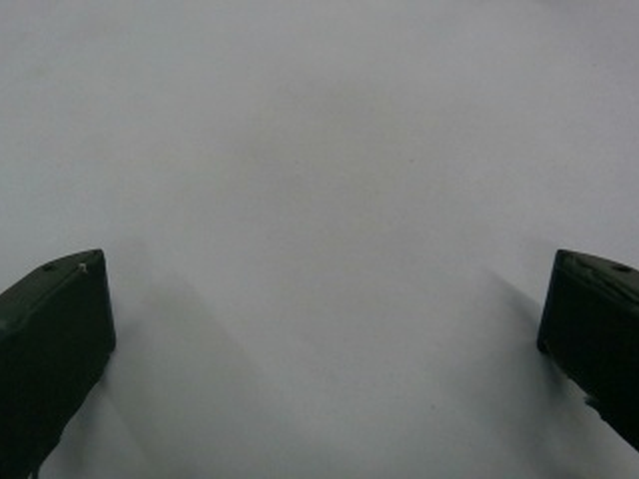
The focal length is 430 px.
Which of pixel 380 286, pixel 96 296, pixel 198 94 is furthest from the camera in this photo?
pixel 198 94

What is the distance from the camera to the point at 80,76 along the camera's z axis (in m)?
0.127

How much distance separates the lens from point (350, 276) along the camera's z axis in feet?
0.346

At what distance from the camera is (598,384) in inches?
2.99

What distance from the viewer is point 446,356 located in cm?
9.9

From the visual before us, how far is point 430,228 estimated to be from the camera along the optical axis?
4.42 inches

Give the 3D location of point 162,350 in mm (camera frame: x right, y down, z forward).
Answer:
(-35, 25, 95)

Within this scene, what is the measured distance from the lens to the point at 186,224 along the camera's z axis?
0.108 m

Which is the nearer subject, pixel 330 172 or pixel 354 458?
pixel 354 458

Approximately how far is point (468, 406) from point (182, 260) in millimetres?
72

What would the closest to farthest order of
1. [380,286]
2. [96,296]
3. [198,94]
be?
1. [96,296]
2. [380,286]
3. [198,94]

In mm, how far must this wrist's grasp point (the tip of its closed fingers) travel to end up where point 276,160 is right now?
33

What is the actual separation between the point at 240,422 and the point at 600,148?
120 millimetres

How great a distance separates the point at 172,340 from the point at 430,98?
0.324 ft

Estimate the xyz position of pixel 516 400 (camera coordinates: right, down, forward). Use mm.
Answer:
(42, 35, 96)

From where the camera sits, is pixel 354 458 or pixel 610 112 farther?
pixel 610 112

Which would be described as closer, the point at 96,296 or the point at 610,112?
the point at 96,296

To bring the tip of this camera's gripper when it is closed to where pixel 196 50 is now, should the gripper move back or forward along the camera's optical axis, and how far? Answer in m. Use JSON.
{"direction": "forward", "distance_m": 0.022}

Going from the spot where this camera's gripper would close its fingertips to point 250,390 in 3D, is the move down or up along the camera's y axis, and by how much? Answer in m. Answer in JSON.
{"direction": "down", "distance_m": 0.024}

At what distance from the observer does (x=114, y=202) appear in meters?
0.109

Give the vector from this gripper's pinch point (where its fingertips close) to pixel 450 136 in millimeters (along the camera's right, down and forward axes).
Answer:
(37, -37, 13)

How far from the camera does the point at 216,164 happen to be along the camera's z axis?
0.382ft

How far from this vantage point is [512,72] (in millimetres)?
137

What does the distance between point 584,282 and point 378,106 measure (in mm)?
74

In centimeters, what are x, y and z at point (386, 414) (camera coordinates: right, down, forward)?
(1.4, 3.7, 9.3)

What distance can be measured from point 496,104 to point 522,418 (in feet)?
0.283

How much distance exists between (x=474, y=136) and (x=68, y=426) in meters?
0.123
